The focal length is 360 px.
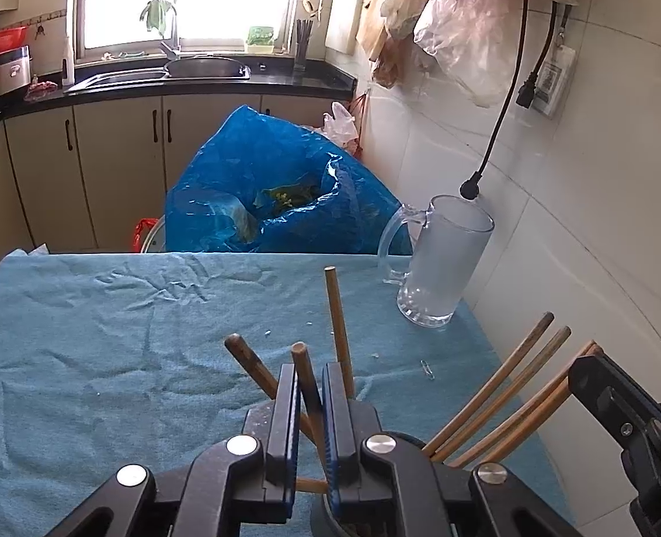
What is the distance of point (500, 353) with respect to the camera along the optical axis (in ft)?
1.851

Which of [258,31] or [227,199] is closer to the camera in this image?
[227,199]

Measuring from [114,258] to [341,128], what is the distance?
848 mm

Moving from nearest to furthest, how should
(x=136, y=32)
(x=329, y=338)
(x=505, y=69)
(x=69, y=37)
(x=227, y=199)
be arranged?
(x=329, y=338) < (x=505, y=69) < (x=227, y=199) < (x=69, y=37) < (x=136, y=32)

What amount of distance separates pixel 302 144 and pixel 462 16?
1.328ft

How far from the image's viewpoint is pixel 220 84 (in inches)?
44.19

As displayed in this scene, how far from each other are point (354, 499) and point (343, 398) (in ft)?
0.119

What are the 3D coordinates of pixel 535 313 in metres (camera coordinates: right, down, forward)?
(0.318, 0.067, 0.488)

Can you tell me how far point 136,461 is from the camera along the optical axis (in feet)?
0.797

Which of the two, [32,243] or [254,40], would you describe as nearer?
[32,243]

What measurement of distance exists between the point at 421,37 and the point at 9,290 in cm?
74.4

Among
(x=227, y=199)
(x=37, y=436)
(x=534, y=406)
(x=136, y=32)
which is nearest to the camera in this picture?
(x=534, y=406)

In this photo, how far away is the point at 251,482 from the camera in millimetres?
67

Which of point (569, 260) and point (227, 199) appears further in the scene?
point (227, 199)

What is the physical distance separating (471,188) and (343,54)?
105.9 centimetres

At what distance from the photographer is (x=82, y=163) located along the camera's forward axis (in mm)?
1136

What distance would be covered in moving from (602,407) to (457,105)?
0.698m

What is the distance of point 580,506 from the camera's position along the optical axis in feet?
1.092

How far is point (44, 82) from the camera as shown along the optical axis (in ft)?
3.585

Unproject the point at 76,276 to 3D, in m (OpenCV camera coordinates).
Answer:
(-0.337, 0.008, 0.391)

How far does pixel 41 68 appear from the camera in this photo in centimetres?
115.7

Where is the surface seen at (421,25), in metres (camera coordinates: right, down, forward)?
(0.156, -0.405, 0.484)

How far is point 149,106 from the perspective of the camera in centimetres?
109.0
